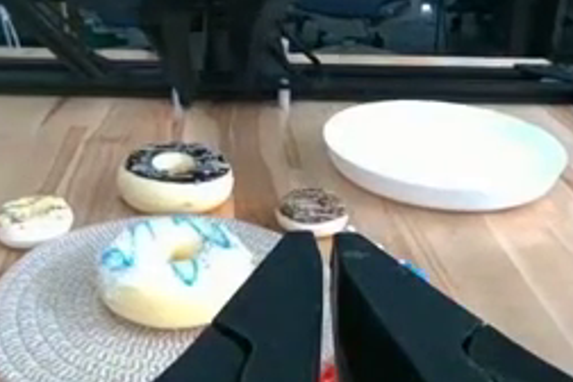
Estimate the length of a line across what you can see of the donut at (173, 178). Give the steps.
Real size ≈ 8.0 cm
Opposite edges: (119, 178), (233, 178)
Size in the image = 233 − 119 = 114 px
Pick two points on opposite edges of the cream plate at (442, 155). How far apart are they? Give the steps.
Real size ≈ 18.1 cm
Opposite edges: (326, 141), (563, 171)
Size in the image = √((563 − 326)² + (171 − 141)²) = 239 px
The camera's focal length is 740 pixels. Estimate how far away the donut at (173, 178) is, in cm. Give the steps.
Distance = focal length × real size ÷ size in the image = 740 × 8.0 ÷ 114 = 51.9 cm
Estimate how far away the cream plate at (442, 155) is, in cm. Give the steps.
Distance = focal length × real size ÷ size in the image = 740 × 18.1 ÷ 239 = 56.0 cm
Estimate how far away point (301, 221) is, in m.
0.49
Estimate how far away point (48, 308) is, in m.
0.40
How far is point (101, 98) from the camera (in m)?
0.74
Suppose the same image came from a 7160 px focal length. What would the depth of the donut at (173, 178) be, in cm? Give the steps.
Distance = focal length × real size ÷ size in the image = 7160 × 8.0 ÷ 114 = 502.5 cm
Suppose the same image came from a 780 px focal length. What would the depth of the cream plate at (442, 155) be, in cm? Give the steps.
Distance = focal length × real size ÷ size in the image = 780 × 18.1 ÷ 239 = 59.1 cm
